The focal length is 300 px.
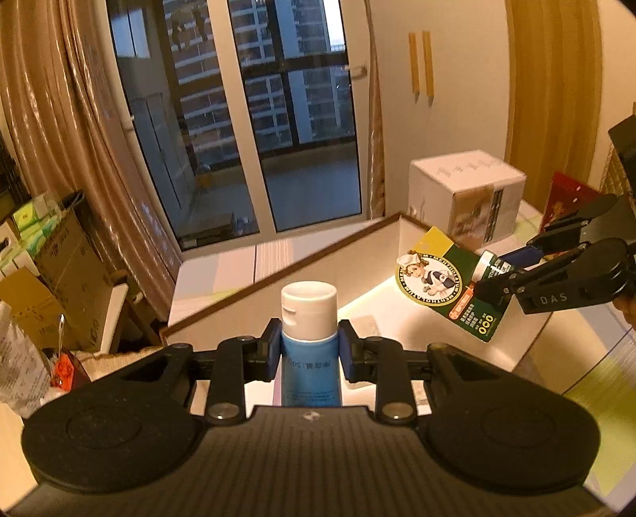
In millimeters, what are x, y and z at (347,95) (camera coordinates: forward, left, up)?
(1461, -197, 870)

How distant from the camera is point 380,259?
1.384ft

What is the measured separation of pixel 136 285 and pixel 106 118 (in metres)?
0.843

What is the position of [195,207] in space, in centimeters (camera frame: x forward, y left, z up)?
(188.6, 78.4, 30.9)

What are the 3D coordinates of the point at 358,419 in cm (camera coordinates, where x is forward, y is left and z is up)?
(5.7, -1.0, -3.7)

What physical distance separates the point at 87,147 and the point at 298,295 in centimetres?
139.0

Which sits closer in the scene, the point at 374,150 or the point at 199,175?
the point at 374,150

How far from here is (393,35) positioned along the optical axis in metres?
0.863

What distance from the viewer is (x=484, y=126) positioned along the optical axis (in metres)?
0.623

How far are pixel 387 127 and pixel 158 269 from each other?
4.335ft

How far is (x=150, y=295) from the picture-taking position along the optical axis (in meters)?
1.356

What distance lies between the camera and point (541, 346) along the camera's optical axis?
1.006 ft

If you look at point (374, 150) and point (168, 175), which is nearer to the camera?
point (374, 150)

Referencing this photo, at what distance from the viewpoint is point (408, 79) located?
91.2 centimetres

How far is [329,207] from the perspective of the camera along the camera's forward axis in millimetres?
1896

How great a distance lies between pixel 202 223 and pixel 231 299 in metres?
1.785

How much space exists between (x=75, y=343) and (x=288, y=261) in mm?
833

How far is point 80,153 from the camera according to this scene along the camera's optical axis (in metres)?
0.959

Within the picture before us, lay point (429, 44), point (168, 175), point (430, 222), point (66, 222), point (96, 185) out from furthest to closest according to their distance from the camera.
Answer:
point (168, 175) → point (96, 185) → point (66, 222) → point (429, 44) → point (430, 222)

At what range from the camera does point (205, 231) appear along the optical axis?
1.953m

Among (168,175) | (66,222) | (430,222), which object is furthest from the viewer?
(168,175)

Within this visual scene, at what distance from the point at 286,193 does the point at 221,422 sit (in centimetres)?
177.2
